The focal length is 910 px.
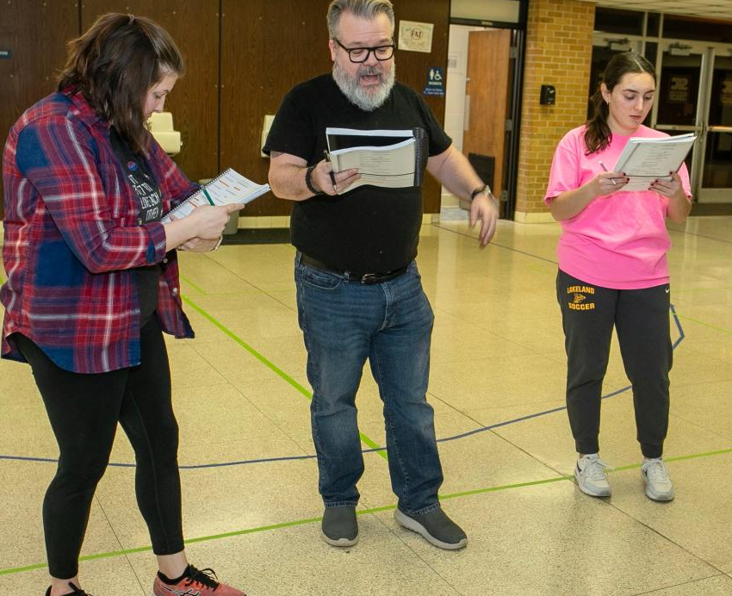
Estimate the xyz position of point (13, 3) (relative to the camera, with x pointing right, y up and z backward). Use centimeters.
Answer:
(-325, 271, -836)

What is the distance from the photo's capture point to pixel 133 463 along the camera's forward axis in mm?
3468

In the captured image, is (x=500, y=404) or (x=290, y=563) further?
(x=500, y=404)

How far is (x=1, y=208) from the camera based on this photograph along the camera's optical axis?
883 centimetres

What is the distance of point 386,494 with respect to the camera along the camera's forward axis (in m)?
3.29

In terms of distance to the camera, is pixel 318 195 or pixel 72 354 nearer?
pixel 72 354

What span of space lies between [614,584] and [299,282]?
1311 mm

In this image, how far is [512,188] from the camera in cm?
1118

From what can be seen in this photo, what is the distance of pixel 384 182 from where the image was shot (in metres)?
2.48

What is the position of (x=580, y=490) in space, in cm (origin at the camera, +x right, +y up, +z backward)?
(79, -71, -335)

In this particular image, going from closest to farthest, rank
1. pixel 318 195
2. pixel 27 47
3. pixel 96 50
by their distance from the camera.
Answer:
1. pixel 96 50
2. pixel 318 195
3. pixel 27 47

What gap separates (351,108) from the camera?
2.68m

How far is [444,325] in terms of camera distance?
5802 millimetres

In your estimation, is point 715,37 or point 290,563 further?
point 715,37

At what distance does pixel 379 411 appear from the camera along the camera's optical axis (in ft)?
13.7

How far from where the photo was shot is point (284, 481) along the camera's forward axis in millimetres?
3360

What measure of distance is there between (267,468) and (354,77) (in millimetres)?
1585

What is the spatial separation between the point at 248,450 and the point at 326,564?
37.5 inches

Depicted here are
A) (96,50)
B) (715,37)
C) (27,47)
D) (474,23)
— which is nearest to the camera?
(96,50)

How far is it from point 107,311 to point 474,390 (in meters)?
2.70

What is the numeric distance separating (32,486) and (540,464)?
1.92 metres

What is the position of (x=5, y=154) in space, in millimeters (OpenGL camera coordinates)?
(-822, 327, -2067)

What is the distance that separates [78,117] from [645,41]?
11287mm
